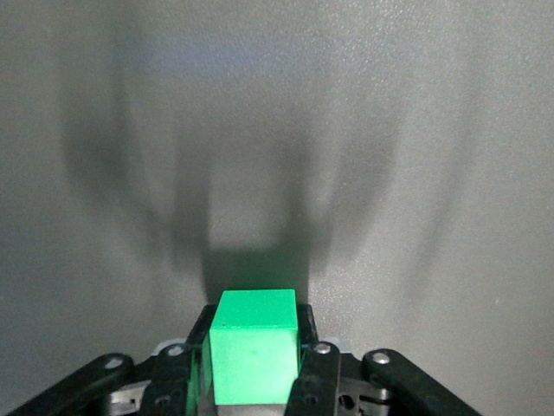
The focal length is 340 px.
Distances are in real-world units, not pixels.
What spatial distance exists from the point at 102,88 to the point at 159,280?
88mm

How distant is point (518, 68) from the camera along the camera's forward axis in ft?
0.417

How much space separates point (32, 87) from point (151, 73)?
0.162 feet

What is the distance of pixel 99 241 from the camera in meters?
0.156

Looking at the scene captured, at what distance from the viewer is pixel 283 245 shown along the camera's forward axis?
6.10 inches

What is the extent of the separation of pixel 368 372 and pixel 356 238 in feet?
0.198

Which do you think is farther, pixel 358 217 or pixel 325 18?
pixel 358 217

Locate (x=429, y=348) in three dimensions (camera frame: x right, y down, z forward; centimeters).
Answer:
(7.8, 7.1, 17.2)

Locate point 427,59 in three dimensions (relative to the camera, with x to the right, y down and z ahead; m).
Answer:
(0.056, -0.058, 0.127)

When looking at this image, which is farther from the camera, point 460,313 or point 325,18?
point 460,313

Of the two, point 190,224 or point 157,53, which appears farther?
point 190,224

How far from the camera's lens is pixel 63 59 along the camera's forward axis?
0.130 m

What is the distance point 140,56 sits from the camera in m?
0.129

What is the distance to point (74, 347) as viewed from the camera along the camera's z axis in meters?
0.177

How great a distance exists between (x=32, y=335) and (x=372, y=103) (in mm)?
204

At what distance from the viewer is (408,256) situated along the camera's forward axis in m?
0.155

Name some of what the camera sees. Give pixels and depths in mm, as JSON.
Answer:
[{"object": "green cube", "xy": [256, 347], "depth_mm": 131}]

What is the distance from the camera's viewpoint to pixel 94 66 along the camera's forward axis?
13.0 centimetres
